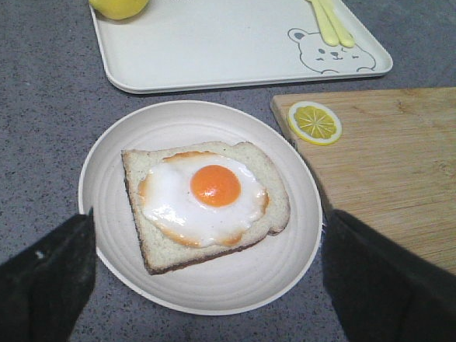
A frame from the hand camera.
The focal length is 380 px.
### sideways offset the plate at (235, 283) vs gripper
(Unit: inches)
The left/right gap between the gripper fingers and the plate at (235, 283) measures 0.9 in right.

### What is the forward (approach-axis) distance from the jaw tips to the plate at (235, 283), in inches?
Only counting the approach direction, the plate at (235, 283) is forward of the fingertip plane by 5.5 in.

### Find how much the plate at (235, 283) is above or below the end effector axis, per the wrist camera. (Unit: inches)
Viewed through the wrist-mounted camera, the plate at (235, 283) is displaced vertically from the gripper's boresight by 5.0 in down.

